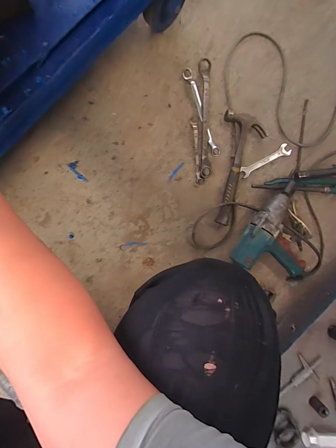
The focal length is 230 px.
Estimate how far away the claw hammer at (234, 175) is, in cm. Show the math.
Edges: (237, 113), (227, 225)
Physical span across the line of sight: about 32.7 cm
Span in pixels = sqrt((237 - 227)^2 + (225 - 113)^2) = 112 px
Distance from the camera = focal length * physical span / span in pixels = 230 * 32.7 / 112 = 67.2 cm
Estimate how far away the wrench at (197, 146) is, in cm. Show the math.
Edges: (193, 116), (200, 185)
Physical span across the line of sight: about 20.1 cm
Span in pixels = sqrt((200 - 193)^2 + (185 - 116)^2) = 69 px
Distance from the camera = focal length * physical span / span in pixels = 230 * 20.1 / 69 = 67.0 cm
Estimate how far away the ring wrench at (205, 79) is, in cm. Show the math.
Edges: (204, 58), (204, 179)
Physical span across the line of sight: about 34.6 cm
Span in pixels = 179 - 58 = 121 px
Distance from the camera = focal length * physical span / span in pixels = 230 * 34.6 / 121 = 65.8 cm
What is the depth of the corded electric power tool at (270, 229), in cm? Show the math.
Edges: (291, 180), (291, 277)
Physical span across the line of sight: about 28.7 cm
Span in pixels = 277 - 180 = 97 px
Distance from the camera = focal length * physical span / span in pixels = 230 * 28.7 / 97 = 68.1 cm
